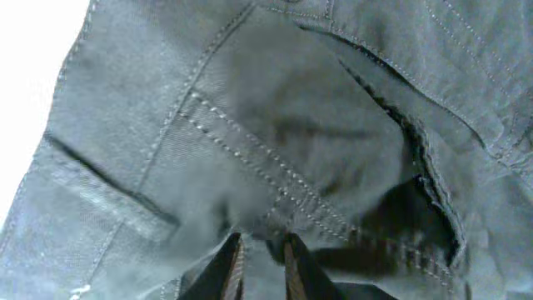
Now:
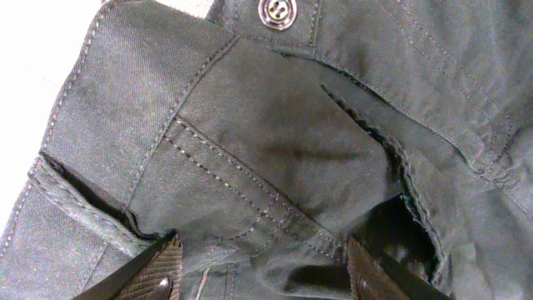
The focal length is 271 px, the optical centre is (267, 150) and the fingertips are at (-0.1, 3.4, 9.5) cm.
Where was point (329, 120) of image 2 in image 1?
[346, 96]
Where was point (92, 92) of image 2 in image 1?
[97, 65]
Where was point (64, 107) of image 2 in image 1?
[66, 81]
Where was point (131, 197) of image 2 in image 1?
[143, 177]
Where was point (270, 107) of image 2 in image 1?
[286, 81]
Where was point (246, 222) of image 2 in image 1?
[266, 201]
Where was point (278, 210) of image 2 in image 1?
[295, 188]
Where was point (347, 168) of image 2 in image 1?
[362, 147]
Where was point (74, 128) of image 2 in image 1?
[79, 104]
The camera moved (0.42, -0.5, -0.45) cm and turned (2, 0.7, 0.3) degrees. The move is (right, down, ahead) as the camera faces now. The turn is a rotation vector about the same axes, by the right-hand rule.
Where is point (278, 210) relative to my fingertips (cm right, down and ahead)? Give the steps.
In image 1: (295, 188)
Lens distortion: small
Corrected for the turn = (295, 188) rotated by (-2, -0.7, -0.3) degrees = (292, 198)
Shift in x = 292 - 278 = 14 px
Pixels from centre = 292 - 267 = 25 px
Depth = (focal length * move right - pixels from centre * move ahead) / shift = (271 * 0.42 - 25 * (-0.45)) / 14 = (113.82 - (-11.25)) / 14 = 125.07 / 14 = 8.9 cm
Right of the camera = (x - centre x) * depth / focal length = (278 - 267) * 8.9 / 271 = 0.4 cm
Down from the camera = (y - centre y) * depth / focal length = (210 - 150) * 8.9 / 271 = 2.0 cm
From the fingertips = (right, down, depth) - fingertips = (0.4, 2.0, 8.9) - (-0.1, 3.4, 9.5) = (0.5, -1.4, -0.6) cm
Would closing now pinch that exact spot? maybe
